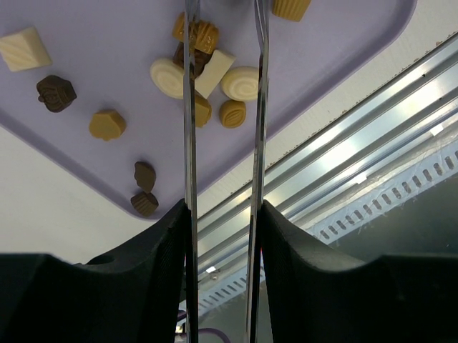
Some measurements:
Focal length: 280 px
| fingertip-to-brown chocolate at pixel x=56, y=91 distance | 17.0 centimetres |
